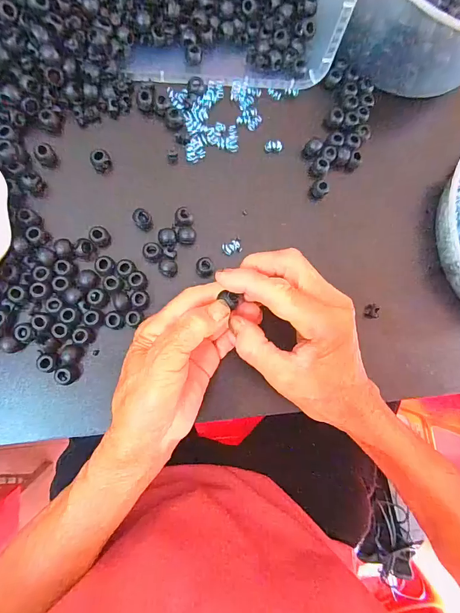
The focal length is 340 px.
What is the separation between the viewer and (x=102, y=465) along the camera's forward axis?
0.778ft

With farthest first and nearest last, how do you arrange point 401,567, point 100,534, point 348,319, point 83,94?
1. point 401,567
2. point 83,94
3. point 100,534
4. point 348,319

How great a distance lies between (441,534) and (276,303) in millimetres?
234

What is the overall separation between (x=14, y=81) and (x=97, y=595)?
1.263 feet

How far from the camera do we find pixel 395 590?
0.669 meters

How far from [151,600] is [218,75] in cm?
41.6

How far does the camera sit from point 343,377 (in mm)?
222

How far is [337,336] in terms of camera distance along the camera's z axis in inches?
8.42

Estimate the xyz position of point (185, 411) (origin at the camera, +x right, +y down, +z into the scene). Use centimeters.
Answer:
(-3.2, 7.5, 24.7)

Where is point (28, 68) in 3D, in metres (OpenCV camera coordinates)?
(-0.159, -0.188, 0.271)

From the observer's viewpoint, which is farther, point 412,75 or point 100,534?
point 412,75

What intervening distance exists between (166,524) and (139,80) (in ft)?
1.259

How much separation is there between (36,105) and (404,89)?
0.331m

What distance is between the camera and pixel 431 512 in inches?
10.50

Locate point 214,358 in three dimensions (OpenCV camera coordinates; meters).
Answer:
(-0.012, 0.042, 0.276)

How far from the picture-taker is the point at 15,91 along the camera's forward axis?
10.54 inches

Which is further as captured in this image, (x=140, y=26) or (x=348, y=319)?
(x=140, y=26)

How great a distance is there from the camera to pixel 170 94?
0.305 meters

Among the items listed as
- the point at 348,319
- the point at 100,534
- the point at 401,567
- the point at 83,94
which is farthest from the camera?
the point at 401,567

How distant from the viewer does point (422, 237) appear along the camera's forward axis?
0.346 metres

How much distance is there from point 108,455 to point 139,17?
347 millimetres

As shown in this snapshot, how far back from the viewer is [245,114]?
0.315 metres
